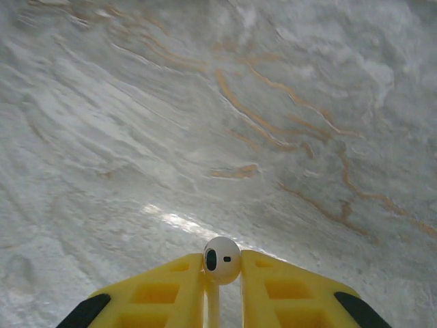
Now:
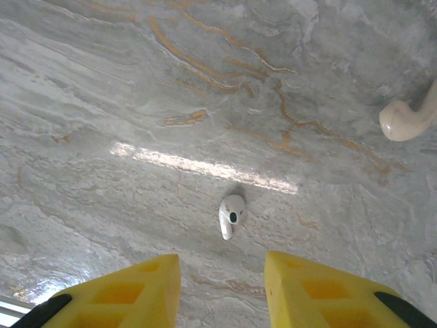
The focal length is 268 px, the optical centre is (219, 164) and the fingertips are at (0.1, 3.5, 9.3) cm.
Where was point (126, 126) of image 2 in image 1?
[170, 171]
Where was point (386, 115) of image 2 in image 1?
out of view
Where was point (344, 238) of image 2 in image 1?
out of view
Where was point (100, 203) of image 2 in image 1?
[122, 250]
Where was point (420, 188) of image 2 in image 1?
out of view
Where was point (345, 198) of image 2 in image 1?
[420, 301]
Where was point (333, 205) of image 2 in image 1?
[402, 307]
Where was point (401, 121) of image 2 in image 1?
out of view
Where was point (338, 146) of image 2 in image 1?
[411, 230]
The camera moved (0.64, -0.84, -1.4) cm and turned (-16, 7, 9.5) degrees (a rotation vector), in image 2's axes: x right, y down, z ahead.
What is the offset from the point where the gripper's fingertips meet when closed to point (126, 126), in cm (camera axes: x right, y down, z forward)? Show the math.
Match in image 1: (170, 171)
Lens distortion: small
Corrected for the turn = (170, 171) rotated by (16, -7, -9.5) degrees = (129, 105)
Shift in y = 105 - 126 = -21 px
Pixels from centre = 105 - 164 = -59 px
Depth = (focal length × move down - pixels from centre × move ahead) / shift = (268 × (-0.84) - (-59) × (-1.4)) / (-21) = (-225.12 - 82.6) / (-21) = -307.72 / (-21) = 14.7 cm
Right of the camera = (x - centre x) × depth / focal length = (126 - 219) × 14.7 / 268 = -5.1 cm
Down from the camera = (y - centre y) × depth / focal length = (126 - 164) × 14.7 / 268 = -2.1 cm
Offset = (right, down, depth) - fingertips = (-5.1, -2.1, 14.7) - (0.1, 3.5, 9.3) = (-5.2, -5.6, 5.4) cm
Between the fingers? no
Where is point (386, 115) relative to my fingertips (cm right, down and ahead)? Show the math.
Match in image 1: out of view, so can't triangulate
Depth ≈ 11.5 cm
Right of the camera = (x - centre x) × depth / focal length = (386 - 219) × 11.5 / 268 = 7.2 cm
Down from the camera = (y - centre y) × depth / focal length = (115 - 164) × 11.5 / 268 = -2.1 cm
Offset = (right, down, depth) - fingertips = (7.2, -2.1, 11.5) - (0.1, 3.5, 9.3) = (7.1, -5.6, 2.2) cm
Between the fingers? no
